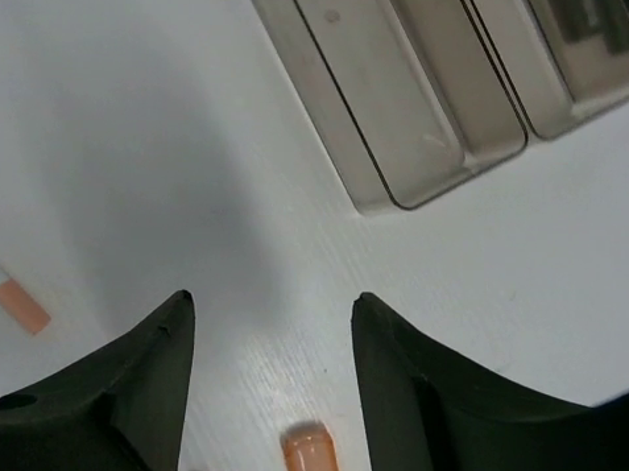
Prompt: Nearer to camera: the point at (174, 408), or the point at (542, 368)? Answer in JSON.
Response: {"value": "point at (174, 408)"}

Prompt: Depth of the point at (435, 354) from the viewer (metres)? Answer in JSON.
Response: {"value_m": 0.100}

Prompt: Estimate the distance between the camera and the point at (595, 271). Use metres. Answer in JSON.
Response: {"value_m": 0.333}

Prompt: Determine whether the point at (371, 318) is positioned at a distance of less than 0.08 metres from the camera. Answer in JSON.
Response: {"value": false}

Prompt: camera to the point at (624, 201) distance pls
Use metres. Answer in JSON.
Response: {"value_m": 0.339}

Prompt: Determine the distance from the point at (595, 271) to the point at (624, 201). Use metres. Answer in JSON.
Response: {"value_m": 0.049}

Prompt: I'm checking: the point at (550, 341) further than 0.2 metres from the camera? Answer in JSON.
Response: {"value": true}

